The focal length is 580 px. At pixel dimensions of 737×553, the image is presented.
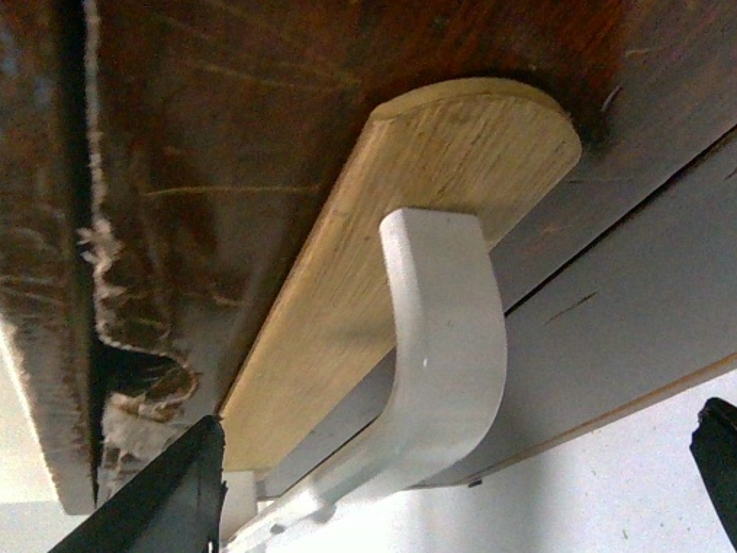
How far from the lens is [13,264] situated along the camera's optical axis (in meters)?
0.083

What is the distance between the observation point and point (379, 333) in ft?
0.354

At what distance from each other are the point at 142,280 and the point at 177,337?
2.1 cm

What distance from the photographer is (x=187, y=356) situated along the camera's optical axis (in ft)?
0.379

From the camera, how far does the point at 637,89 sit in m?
0.067

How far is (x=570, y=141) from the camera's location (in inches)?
2.68

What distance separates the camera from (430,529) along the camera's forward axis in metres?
0.367

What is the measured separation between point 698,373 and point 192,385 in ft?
0.528

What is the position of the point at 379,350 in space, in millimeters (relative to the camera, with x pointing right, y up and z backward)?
(2, -15, -115)

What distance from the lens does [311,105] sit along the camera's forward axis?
0.062 metres

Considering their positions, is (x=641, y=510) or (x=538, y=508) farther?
(x=538, y=508)

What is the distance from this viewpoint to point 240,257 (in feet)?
0.283

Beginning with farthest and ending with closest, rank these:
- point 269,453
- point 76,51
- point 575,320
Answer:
point 269,453, point 575,320, point 76,51

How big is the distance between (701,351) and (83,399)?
0.168 m

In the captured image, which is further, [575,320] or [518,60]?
[575,320]

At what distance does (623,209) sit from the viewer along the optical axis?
0.091 meters

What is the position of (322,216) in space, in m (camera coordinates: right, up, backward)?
(-0.006, 0.008, -0.077)

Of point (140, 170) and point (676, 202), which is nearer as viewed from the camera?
point (140, 170)

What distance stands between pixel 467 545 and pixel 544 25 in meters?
0.327

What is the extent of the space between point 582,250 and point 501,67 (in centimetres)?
5.1

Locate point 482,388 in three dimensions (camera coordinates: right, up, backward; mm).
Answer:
(14, -14, -71)

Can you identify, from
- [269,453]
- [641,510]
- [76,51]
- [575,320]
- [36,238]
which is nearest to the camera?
[76,51]
